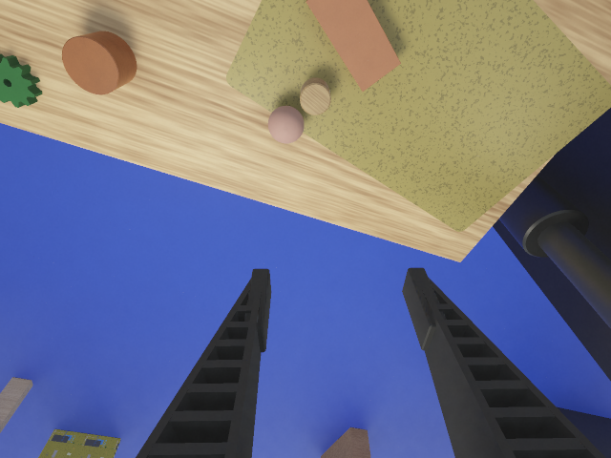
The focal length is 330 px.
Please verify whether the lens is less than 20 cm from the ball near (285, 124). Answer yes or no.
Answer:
no
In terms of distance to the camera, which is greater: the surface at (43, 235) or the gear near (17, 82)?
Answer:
the surface at (43, 235)
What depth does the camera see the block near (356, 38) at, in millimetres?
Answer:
~332 mm
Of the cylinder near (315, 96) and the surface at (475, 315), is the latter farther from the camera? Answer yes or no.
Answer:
yes
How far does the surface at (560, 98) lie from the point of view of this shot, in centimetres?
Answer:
~38.9 cm
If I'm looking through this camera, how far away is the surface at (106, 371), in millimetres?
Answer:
~1953 mm
